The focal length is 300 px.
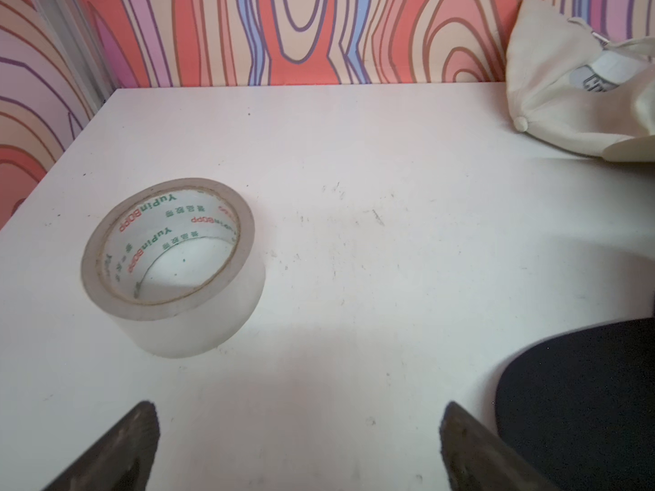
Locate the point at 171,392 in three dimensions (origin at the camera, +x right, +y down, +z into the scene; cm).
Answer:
(-8.6, 7.6, 15.8)

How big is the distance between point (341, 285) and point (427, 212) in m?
0.094

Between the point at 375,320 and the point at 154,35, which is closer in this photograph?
the point at 375,320

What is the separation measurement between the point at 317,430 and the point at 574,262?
19.9cm

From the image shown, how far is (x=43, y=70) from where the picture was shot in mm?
303

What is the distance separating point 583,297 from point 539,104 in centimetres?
18.5

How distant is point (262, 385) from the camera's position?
164 millimetres

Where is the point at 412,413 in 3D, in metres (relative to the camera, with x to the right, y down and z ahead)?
(0.043, 0.081, 0.161)

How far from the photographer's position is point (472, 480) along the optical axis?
8.4 cm

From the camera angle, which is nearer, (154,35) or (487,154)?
(487,154)

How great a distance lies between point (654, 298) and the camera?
0.691 ft

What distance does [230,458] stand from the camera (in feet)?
0.469

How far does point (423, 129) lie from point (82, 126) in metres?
0.410

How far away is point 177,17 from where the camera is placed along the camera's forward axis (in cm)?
34.6

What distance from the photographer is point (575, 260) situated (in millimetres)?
225

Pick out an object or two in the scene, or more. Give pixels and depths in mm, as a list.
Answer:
- bare white table (374,262): 216 mm

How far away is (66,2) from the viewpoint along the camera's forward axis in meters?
0.312

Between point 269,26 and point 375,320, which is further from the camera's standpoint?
point 269,26
